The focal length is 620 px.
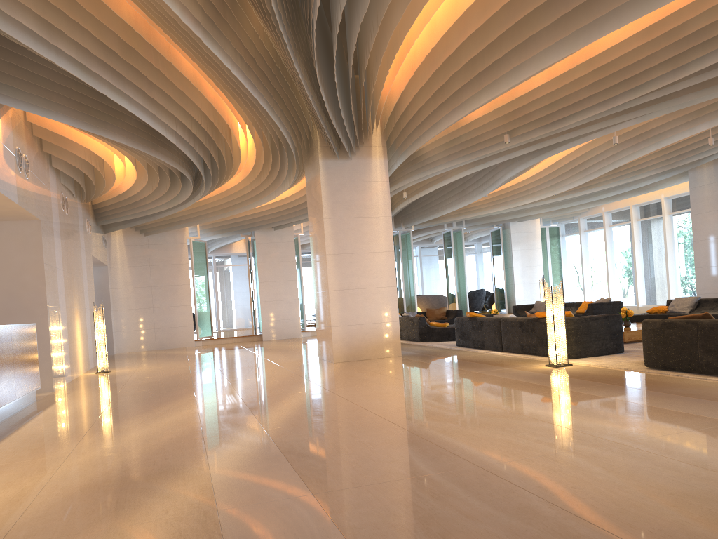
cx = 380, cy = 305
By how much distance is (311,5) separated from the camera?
5.39m

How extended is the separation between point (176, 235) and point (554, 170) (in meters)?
11.4

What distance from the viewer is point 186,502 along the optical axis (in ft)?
11.1

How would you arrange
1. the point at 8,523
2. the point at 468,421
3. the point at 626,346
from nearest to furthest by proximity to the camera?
1. the point at 8,523
2. the point at 468,421
3. the point at 626,346

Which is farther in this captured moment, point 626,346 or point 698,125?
point 698,125

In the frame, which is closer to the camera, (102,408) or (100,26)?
(100,26)

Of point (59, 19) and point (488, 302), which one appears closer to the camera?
point (59, 19)

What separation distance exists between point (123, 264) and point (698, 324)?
16.8 m

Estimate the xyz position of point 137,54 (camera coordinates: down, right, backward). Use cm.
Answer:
(-277, -268, -687)

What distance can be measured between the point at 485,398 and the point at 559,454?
2.23 m

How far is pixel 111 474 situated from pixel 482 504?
2.53 meters

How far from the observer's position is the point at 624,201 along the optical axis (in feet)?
67.0

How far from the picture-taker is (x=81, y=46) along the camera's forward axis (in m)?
6.19

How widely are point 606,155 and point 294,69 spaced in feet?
27.7

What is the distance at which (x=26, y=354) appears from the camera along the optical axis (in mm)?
7930

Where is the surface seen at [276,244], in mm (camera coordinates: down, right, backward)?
(-1959, -3348, -20034)

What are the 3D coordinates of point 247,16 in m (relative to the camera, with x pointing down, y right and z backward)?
(-2.87, -1.32, -6.19)

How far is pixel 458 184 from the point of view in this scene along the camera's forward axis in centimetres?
1612

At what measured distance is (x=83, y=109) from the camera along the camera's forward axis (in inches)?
310

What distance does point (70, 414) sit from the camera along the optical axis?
695 centimetres

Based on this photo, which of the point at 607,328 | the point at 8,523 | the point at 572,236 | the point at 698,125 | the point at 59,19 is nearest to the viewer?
the point at 8,523

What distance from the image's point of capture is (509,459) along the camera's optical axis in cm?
378

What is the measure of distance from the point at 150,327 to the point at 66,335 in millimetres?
8464
